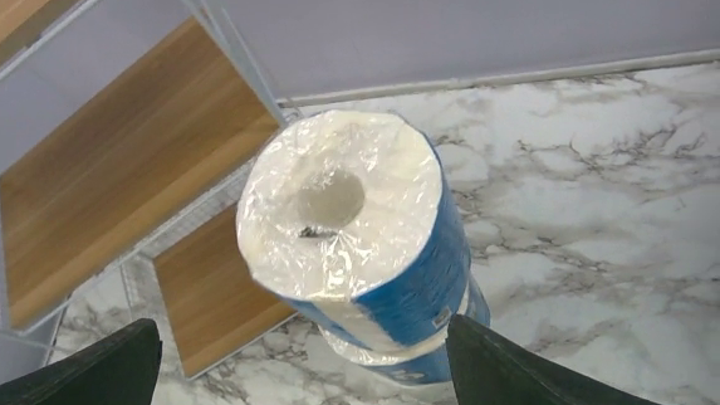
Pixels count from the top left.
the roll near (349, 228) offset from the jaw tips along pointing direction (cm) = 7.9
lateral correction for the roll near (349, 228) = right
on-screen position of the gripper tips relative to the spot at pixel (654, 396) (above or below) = above
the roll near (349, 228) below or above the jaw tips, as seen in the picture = above
